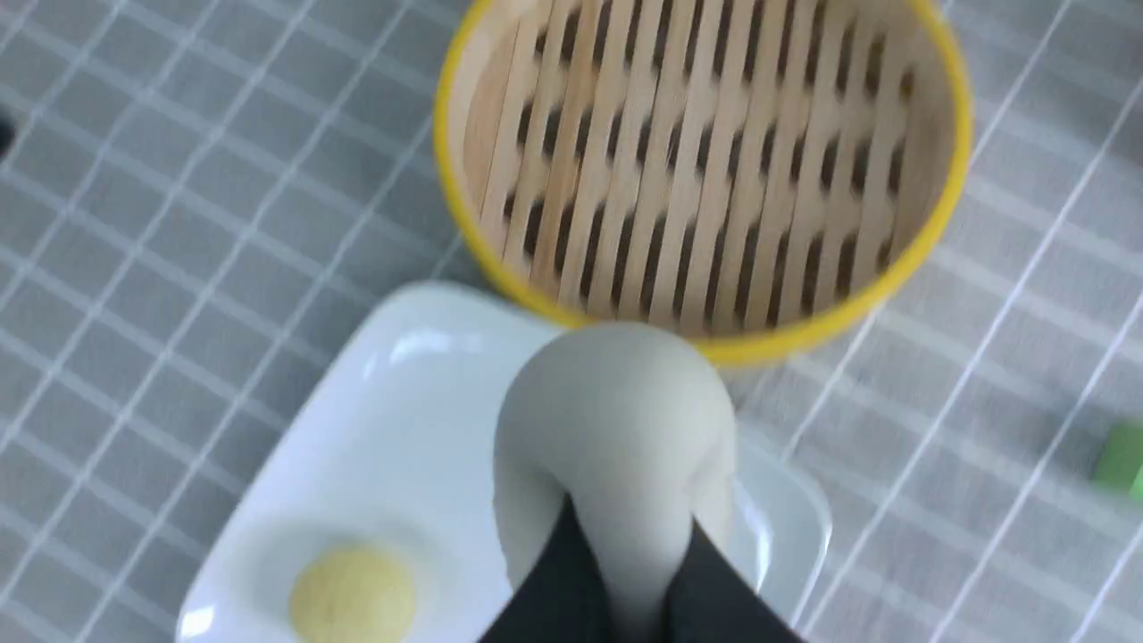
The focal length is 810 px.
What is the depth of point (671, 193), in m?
0.377
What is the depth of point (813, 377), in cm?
36.0
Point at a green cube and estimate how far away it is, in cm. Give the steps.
Location: (1121, 461)
Edge pixels: (1117, 422), (1117, 489)
Apparent size = 489 - 422 = 67 px
Physical size ≈ 2.8 cm
Distance from the camera = focal length · physical size / apparent size = 810 · 2.8 / 67 = 33.9 cm
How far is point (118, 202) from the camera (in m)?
0.423
